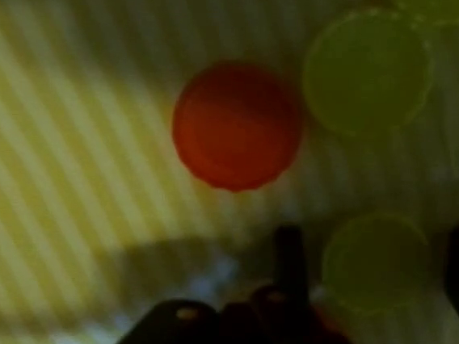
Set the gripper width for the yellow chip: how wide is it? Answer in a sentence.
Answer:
The span of the yellow chip from edge to edge is 0.031 meters.
